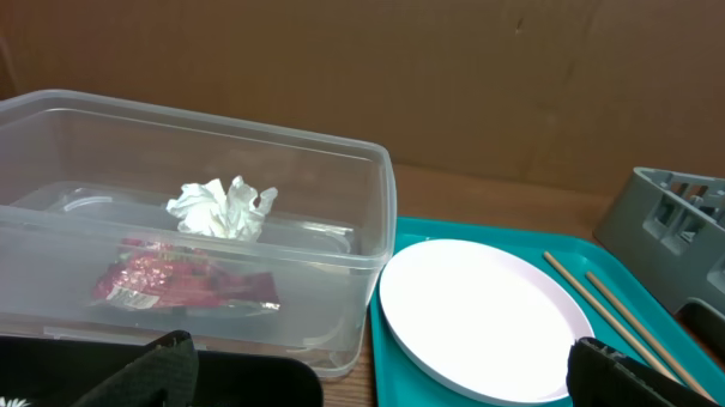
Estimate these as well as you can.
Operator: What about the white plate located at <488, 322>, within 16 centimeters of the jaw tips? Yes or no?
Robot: No.
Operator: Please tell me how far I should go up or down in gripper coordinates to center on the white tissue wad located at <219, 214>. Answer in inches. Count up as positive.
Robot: -2.9
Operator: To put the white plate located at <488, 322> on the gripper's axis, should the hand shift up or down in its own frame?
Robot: down
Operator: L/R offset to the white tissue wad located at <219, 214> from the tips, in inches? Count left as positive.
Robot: +5.5
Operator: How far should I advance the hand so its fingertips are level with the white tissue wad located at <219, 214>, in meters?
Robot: 0.226
